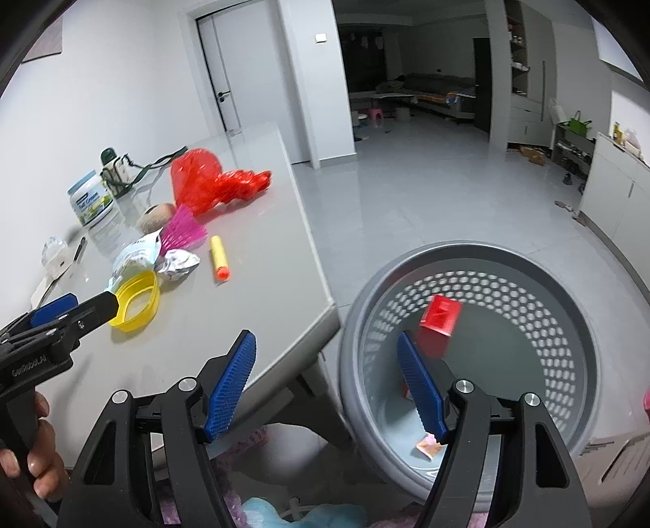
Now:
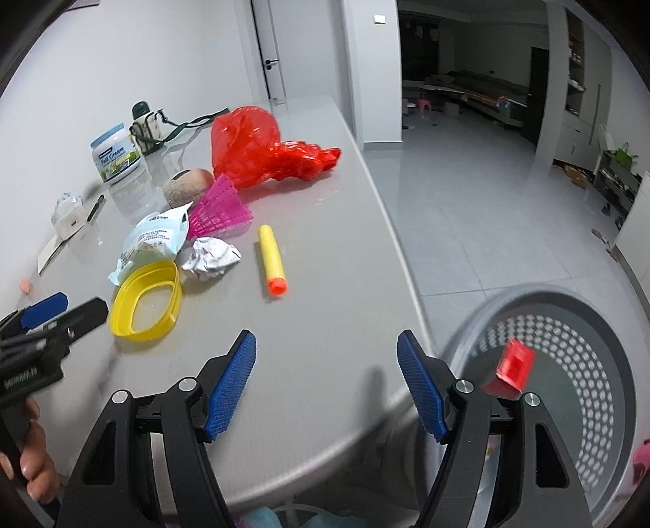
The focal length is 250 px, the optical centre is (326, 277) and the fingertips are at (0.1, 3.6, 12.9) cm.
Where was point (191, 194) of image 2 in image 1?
[161, 223]
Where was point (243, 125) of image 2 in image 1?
[192, 165]
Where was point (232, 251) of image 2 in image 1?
[193, 257]
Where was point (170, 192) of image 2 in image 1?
[144, 224]
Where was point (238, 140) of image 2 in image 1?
[190, 177]
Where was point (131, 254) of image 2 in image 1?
[120, 271]
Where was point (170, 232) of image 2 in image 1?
[147, 250]
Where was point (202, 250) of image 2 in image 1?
[172, 258]
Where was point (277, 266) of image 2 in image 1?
[222, 260]
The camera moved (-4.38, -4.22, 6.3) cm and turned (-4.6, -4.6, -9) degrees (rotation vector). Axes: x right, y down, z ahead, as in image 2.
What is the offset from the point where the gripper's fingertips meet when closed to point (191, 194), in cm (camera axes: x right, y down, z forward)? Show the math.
Match in image 1: (161, 223)
Lens distortion: too large to triangulate
Depth by eye ~ 24.8 cm
Right of the camera ~ -15.5 cm
Down from the camera ~ -9.6 cm
Offset = (right, down, depth) - fingertips = (-15.5, -9.6, 24.8) - (0.1, 3.6, 12.9) = (-15.6, -13.2, 11.9) cm
Would the fingertips close on that exact spot? no
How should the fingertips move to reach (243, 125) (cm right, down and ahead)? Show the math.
Match in image 1: (192, 165)
Lens distortion: too large to triangulate
Depth by eye ~ 20.0 cm
Right of the camera ~ -8.0 cm
Down from the camera ~ -14.7 cm
Offset = (right, down, depth) - fingertips = (-8.0, -14.7, 20.0) - (0.1, 3.6, 12.9) = (-8.1, -18.3, 7.1) cm
Would the fingertips close on that exact spot? no
